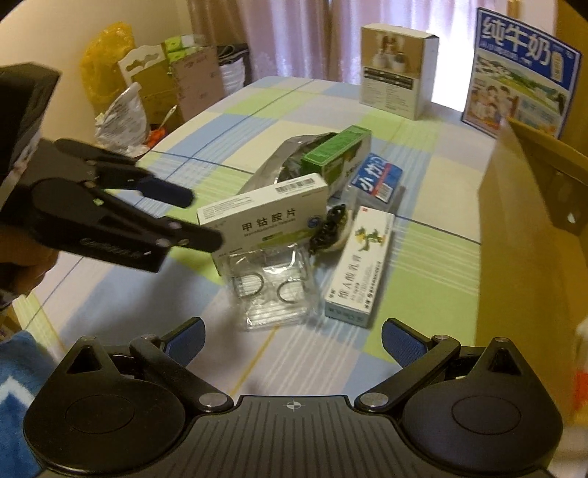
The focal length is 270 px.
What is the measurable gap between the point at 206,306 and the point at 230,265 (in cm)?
4.7

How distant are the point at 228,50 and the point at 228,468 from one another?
171.4 centimetres

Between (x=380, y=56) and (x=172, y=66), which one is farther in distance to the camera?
(x=172, y=66)

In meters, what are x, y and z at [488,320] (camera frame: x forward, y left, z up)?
(0.189, -0.170, -0.057)

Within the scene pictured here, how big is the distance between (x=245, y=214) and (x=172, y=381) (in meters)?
0.19

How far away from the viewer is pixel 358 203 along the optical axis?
0.29 m

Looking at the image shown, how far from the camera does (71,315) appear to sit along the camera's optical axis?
0.824 feet

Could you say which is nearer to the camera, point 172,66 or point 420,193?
point 420,193

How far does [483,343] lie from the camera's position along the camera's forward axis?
0.602 ft

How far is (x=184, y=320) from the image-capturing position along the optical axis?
245mm

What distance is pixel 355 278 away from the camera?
0.758 ft

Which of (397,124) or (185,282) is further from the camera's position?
(397,124)

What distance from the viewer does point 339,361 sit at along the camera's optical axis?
21.2 centimetres

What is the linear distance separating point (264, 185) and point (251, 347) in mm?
166

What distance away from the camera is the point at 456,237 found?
0.28 m

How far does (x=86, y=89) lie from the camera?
3.383ft

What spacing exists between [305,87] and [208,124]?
274 mm

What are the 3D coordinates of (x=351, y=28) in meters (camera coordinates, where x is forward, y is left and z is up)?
(1.036, -0.304, 1.163)

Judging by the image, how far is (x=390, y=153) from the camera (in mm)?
398

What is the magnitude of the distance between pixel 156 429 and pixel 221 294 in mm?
226

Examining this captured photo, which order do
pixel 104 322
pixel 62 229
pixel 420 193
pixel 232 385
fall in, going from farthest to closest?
1. pixel 420 193
2. pixel 104 322
3. pixel 232 385
4. pixel 62 229

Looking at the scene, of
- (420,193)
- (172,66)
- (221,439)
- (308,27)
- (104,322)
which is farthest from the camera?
(308,27)

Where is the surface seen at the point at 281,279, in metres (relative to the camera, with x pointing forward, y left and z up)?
(0.253, 0.010, -0.023)
